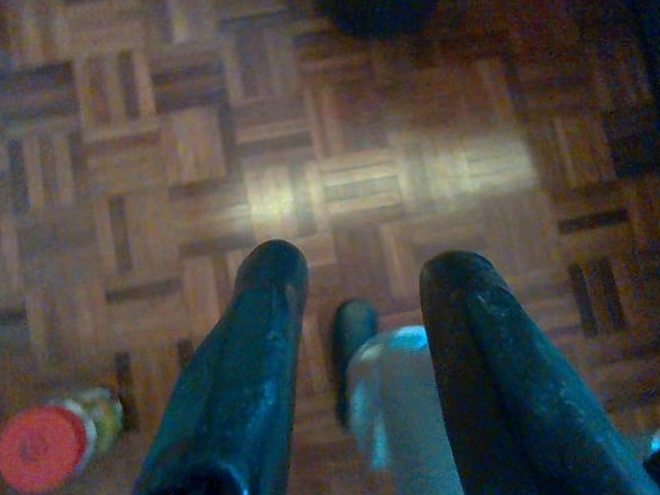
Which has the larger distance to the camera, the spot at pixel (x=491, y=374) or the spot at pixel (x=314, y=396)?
My answer is the spot at pixel (x=314, y=396).

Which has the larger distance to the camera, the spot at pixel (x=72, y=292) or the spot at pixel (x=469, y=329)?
My answer is the spot at pixel (x=72, y=292).

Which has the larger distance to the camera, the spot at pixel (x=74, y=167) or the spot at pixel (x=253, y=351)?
My answer is the spot at pixel (x=74, y=167).

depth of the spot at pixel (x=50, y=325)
Looks like 66.9 cm.

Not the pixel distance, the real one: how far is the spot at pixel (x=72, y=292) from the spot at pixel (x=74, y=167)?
It's about 20.4 cm.

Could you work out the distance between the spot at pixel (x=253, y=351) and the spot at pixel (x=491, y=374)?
~3.5 cm

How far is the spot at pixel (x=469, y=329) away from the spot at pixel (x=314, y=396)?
About 63.4 cm.

